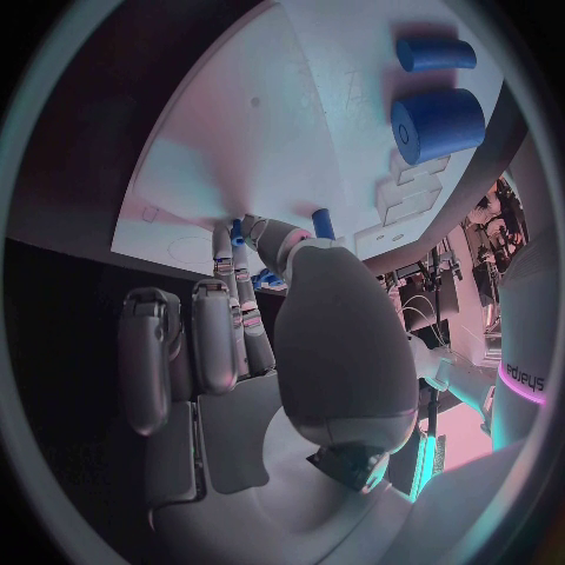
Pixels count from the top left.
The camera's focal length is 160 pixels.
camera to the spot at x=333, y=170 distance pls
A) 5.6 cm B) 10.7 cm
B)
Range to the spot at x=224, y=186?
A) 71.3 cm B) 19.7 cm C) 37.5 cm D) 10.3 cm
D)
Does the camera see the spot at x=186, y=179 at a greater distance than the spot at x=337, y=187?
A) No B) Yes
A)
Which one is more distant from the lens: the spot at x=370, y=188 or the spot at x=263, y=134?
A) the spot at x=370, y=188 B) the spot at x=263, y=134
A)
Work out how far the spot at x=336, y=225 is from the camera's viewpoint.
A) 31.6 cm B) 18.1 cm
B)
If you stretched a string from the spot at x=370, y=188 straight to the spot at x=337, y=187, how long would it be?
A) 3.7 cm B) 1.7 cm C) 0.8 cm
A)
